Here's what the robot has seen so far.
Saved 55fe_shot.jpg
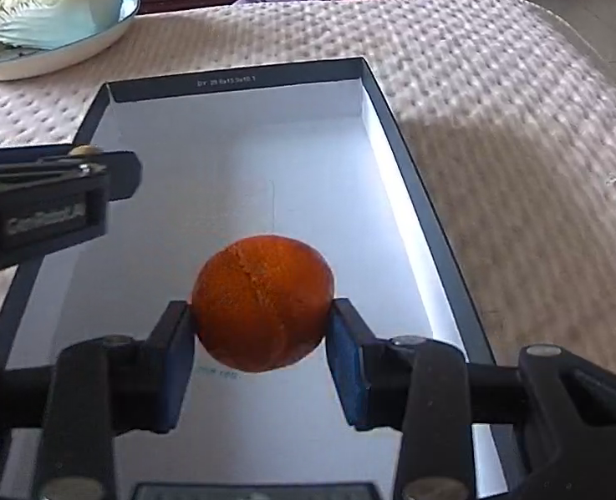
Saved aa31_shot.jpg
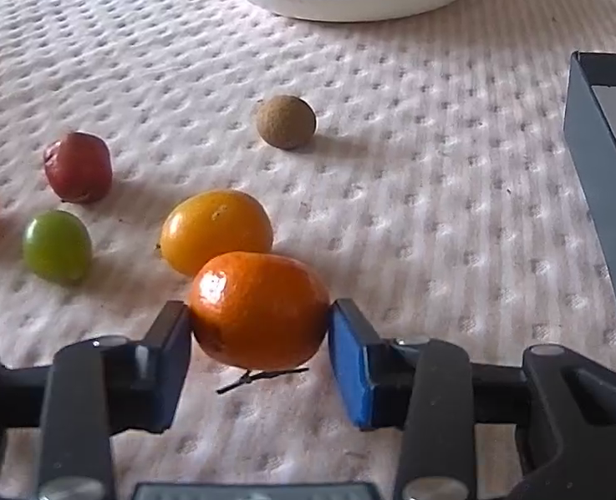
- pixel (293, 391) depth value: 18.5 cm
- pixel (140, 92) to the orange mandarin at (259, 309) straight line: 23.1 cm
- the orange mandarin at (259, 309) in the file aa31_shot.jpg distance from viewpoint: 13.4 cm
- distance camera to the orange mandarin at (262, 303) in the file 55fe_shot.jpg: 13.4 cm
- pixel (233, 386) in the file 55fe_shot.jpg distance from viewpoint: 23.9 cm
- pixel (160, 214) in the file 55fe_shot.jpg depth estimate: 32.8 cm
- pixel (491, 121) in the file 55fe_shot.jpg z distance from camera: 39.6 cm
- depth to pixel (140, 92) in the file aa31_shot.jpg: 32.7 cm
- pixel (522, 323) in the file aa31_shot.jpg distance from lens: 19.6 cm
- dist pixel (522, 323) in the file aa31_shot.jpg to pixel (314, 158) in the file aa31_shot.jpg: 12.1 cm
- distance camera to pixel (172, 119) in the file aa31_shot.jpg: 30.4 cm
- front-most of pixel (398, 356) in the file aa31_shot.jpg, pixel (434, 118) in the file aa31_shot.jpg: pixel (398, 356) in the file aa31_shot.jpg
